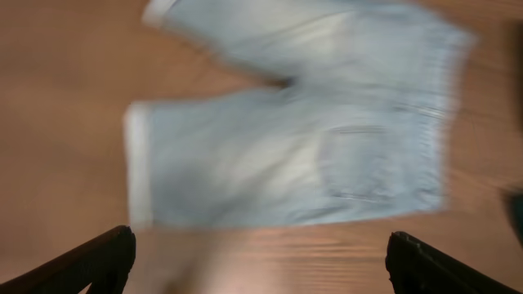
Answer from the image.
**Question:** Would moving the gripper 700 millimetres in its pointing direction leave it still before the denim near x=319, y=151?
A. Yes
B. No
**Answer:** B

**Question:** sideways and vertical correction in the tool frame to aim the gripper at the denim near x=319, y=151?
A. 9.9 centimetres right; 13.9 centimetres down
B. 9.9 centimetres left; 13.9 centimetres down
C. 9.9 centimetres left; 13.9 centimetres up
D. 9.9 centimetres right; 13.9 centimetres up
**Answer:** A

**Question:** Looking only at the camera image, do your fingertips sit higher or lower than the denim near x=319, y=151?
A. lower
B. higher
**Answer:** A

